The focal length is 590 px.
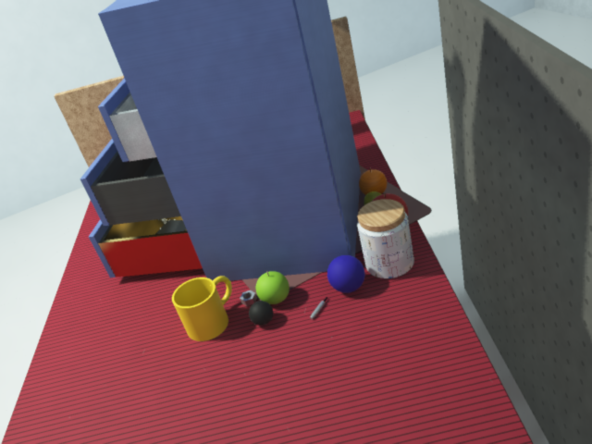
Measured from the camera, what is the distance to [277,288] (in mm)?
1033

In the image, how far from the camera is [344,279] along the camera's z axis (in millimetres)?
1009

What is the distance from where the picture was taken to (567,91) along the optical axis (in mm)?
963

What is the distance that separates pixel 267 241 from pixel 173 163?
223 millimetres

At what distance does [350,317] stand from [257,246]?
0.223 m

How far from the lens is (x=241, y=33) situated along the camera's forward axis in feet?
2.824

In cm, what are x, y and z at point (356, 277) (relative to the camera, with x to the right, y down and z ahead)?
(10.5, 9.7, 101.2)

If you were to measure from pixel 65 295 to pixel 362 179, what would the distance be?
2.224 ft

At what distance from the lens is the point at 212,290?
1055mm

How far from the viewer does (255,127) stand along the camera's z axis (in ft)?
3.110

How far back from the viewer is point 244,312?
1.071 meters

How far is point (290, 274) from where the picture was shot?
3.685 feet

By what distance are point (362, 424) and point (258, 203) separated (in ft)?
1.356

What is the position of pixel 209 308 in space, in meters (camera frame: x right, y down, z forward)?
(-0.148, 0.148, 1.004)

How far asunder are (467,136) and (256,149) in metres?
0.821

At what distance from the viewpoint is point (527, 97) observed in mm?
1128

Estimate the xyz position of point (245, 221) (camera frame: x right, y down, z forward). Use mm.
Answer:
(-91, -1, 1062)

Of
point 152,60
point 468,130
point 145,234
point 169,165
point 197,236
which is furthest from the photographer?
point 468,130

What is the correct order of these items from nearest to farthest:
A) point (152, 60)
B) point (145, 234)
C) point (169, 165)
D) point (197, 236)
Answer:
point (152, 60), point (169, 165), point (197, 236), point (145, 234)

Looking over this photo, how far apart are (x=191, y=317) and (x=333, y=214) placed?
304mm

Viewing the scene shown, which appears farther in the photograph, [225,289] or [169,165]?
[225,289]

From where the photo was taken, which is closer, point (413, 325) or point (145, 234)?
point (413, 325)

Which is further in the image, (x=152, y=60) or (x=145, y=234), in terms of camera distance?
(x=145, y=234)
